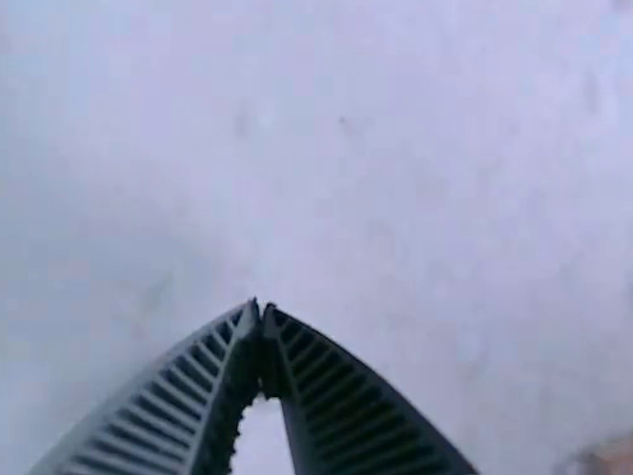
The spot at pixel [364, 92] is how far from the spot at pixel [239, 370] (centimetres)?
7.7 cm
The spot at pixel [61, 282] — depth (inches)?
5.6 in
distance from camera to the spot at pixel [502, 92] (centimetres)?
15.1 cm
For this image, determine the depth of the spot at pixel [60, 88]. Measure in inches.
5.6 in
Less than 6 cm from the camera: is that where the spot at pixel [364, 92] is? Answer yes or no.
no
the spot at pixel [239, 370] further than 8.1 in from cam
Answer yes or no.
no
